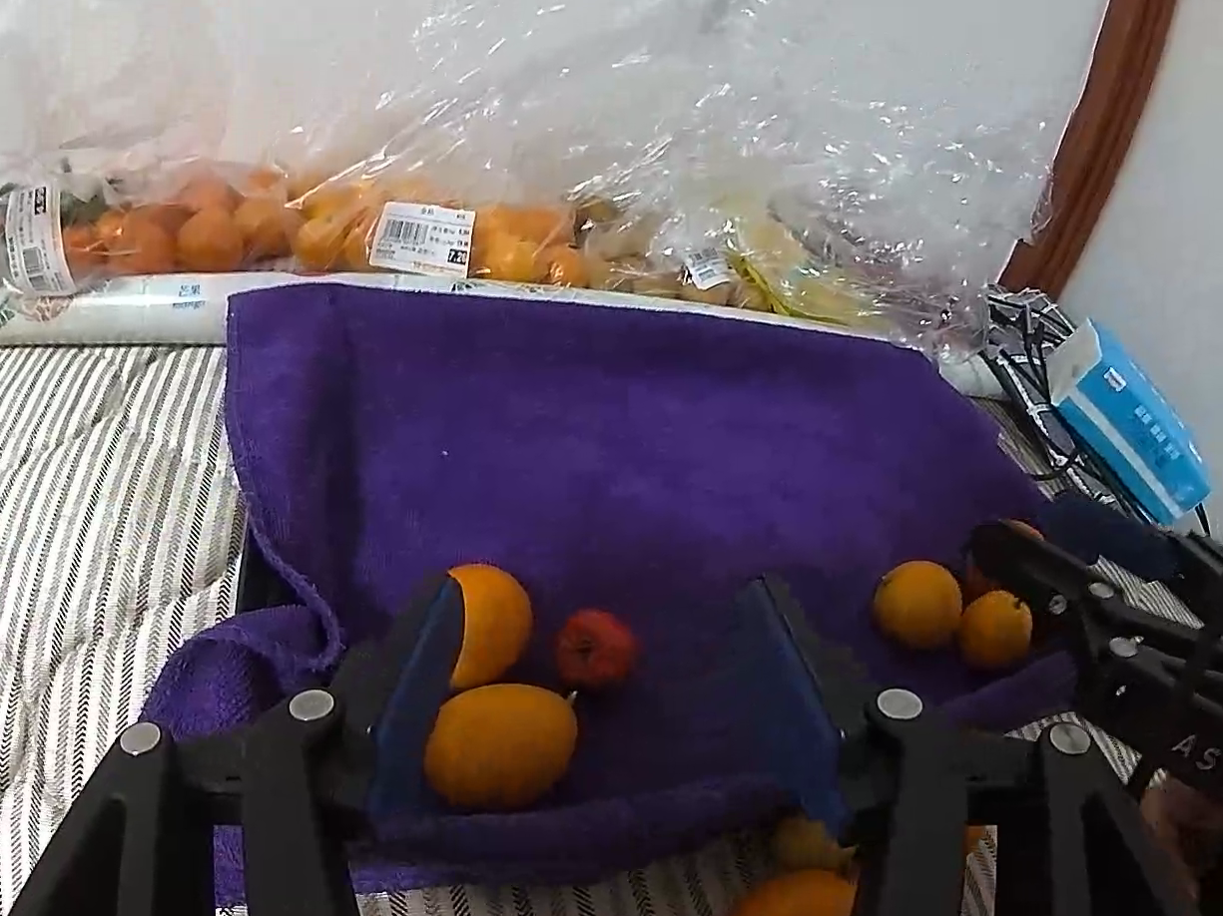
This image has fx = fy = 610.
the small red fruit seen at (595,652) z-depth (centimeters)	16.1
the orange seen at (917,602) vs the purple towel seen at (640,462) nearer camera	orange
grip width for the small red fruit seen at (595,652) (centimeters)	2.3
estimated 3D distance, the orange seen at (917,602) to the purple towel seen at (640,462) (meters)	0.122
